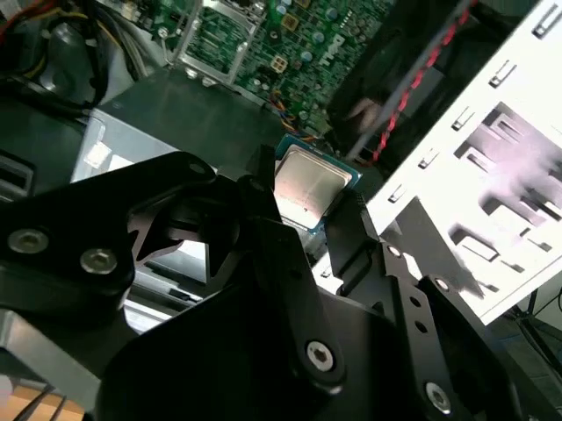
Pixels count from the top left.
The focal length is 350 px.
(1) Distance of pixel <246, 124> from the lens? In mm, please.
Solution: Pixel <246, 124> sits 260 mm from the camera.
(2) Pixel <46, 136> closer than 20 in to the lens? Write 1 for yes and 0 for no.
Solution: 1
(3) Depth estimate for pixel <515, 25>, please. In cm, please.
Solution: Measured from the camera, pixel <515, 25> is 13.9 cm away.
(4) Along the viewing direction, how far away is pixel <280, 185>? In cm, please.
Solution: Pixel <280, 185> is at a depth of 14.9 cm.
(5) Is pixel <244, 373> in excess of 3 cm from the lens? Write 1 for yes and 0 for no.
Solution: 1
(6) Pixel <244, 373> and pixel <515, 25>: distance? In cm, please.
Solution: The real-world distance between pixel <244, 373> and pixel <515, 25> is approximately 16.4 cm.
